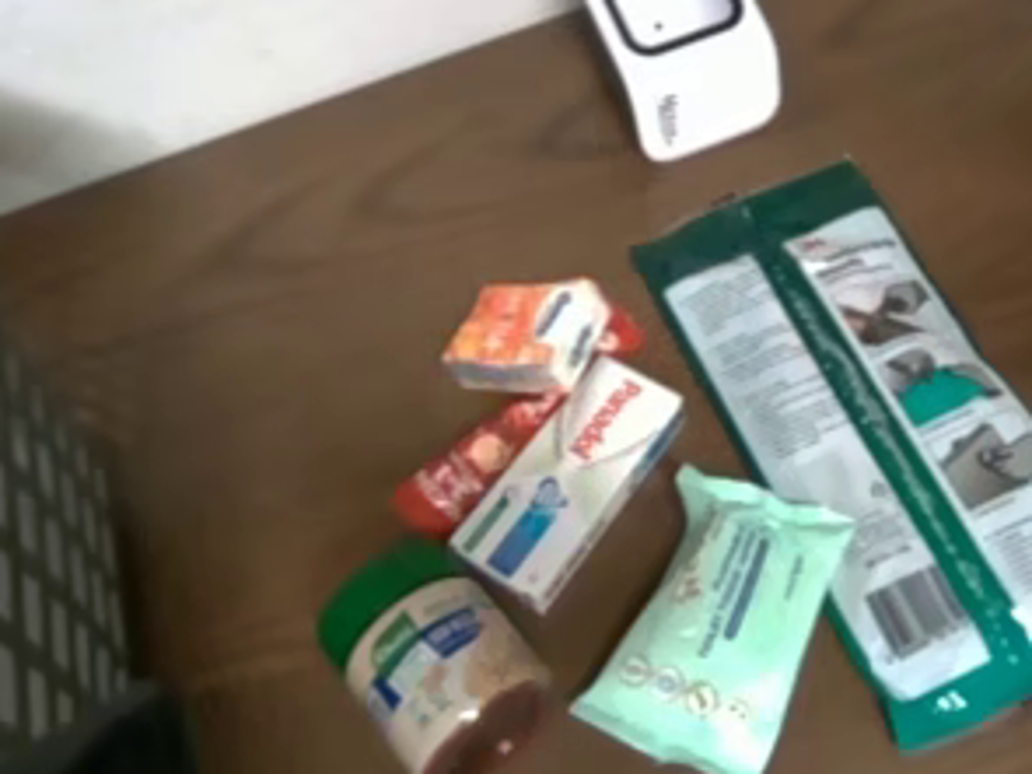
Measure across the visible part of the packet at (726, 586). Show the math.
Physical span ≈ 12.4 cm
Edge pixels: (666, 760), (760, 488)
Span in pixels = √((760 - 666)² + (760 - 488)²) = 288 px
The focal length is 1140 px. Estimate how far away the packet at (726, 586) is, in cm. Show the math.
Distance from the camera = focal length · physical span / span in pixels = 1140 · 12.4 / 288 = 49.1 cm
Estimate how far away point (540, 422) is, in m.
0.556
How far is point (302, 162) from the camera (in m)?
0.694
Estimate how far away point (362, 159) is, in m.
0.692
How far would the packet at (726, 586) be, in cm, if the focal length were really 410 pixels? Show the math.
Distance from the camera = focal length · physical span / span in pixels = 410 · 12.4 / 288 = 17.7 cm
